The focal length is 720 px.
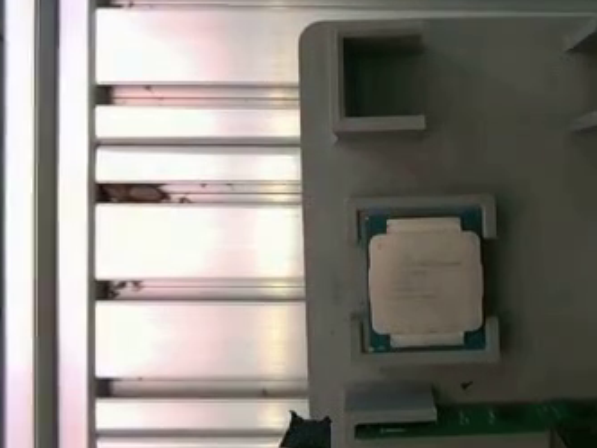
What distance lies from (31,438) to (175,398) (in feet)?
0.197

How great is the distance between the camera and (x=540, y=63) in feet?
0.891

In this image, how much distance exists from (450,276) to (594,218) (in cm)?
6.5

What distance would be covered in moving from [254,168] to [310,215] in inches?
1.21

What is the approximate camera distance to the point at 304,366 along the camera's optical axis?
0.298 m

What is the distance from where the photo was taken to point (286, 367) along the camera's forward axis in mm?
299

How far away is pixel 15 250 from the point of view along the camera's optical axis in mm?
307

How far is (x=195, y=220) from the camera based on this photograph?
30.0cm

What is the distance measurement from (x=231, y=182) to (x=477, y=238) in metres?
0.102

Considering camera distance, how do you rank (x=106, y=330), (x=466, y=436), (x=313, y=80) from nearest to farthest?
(x=466, y=436) < (x=313, y=80) < (x=106, y=330)

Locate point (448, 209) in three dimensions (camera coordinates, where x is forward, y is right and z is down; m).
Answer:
(0.270, 0.058, -0.006)

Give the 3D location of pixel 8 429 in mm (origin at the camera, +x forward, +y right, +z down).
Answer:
(312, -116, 82)

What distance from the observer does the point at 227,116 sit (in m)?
0.296

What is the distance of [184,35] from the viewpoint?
29.5cm

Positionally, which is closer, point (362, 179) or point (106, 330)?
point (362, 179)

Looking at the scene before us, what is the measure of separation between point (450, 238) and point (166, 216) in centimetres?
11.6

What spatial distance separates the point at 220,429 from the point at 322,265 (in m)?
0.081

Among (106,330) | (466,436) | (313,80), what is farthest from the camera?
(106,330)

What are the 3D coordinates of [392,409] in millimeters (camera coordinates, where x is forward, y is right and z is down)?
(268, 36, 69)

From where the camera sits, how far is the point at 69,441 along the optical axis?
1.022ft

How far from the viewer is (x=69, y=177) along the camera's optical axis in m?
0.303

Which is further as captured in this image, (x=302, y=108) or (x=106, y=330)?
(x=106, y=330)
